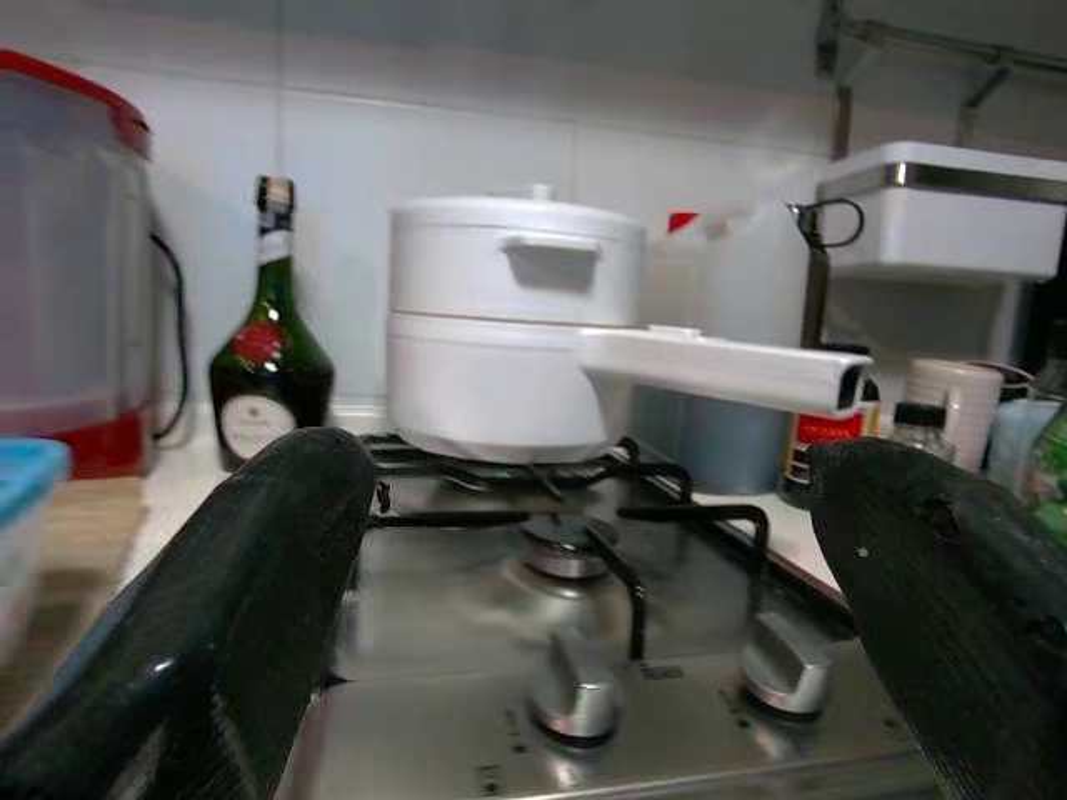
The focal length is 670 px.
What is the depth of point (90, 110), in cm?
43.2
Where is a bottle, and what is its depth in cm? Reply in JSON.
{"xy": [272, 374], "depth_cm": 52.5}
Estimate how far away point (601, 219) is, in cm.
43.4
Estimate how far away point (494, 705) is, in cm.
23.2
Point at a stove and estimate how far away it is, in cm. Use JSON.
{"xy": [561, 632], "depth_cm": 24.0}
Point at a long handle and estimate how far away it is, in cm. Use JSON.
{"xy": [787, 379], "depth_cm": 34.6}
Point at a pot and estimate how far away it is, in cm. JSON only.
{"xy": [520, 354], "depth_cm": 43.1}
